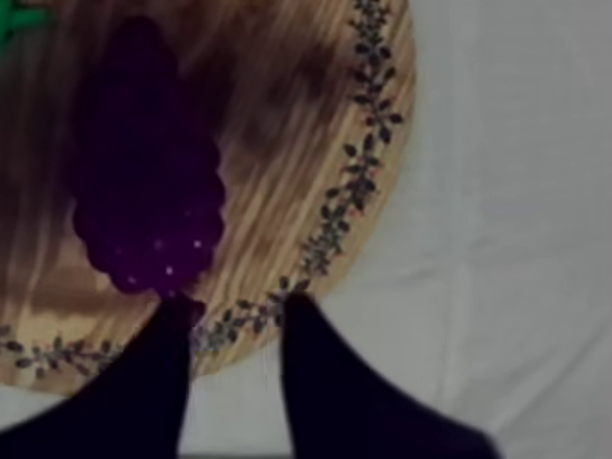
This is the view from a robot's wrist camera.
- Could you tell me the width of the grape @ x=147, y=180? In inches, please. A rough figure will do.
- Maybe 2 inches.
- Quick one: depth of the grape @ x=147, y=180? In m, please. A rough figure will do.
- Roughly 0.22 metres from the viewpoint.
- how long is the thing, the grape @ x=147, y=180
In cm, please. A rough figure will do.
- Around 11 centimetres, longest side.
